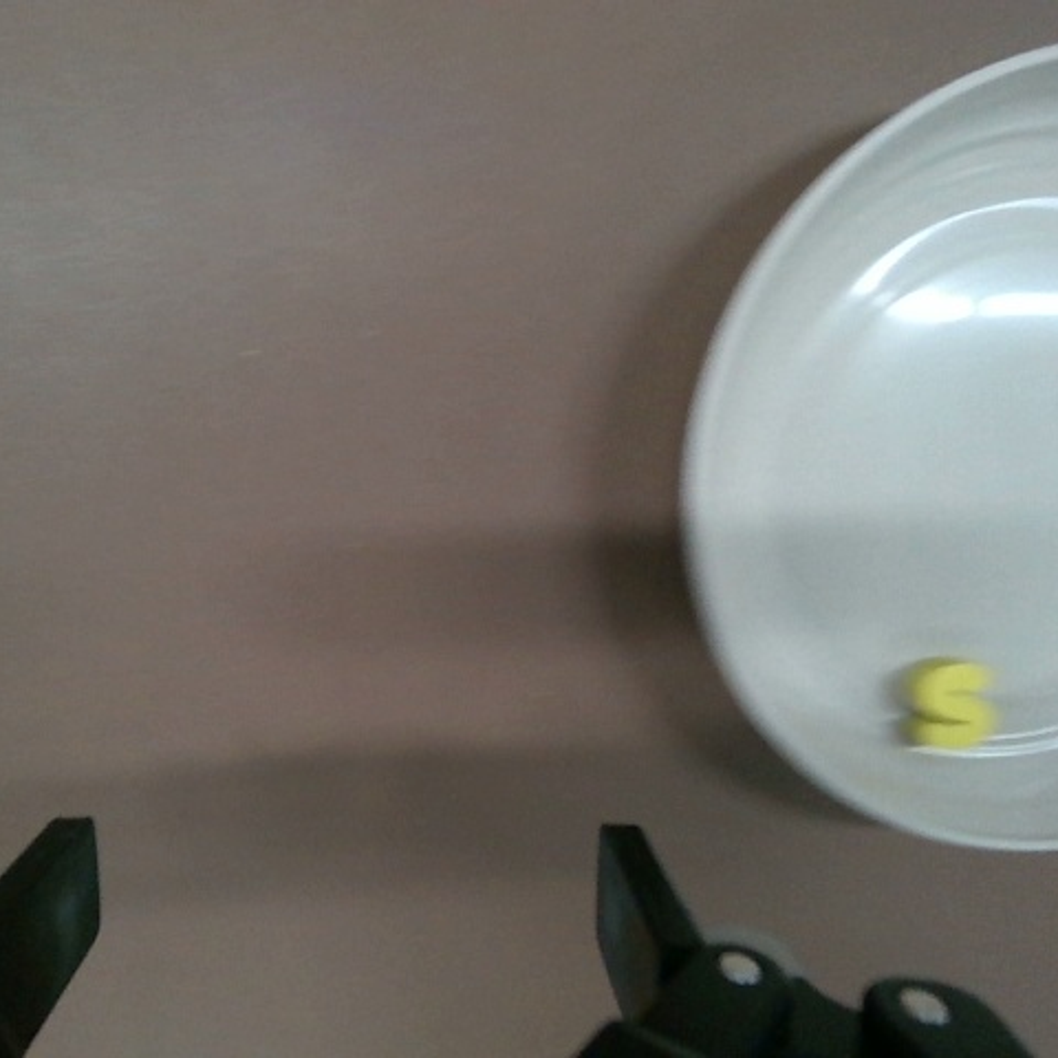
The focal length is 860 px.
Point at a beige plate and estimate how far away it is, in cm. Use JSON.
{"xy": [737, 400], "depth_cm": 21.0}
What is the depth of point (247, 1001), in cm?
25.5
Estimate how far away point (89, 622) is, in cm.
23.6
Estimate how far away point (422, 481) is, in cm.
23.0
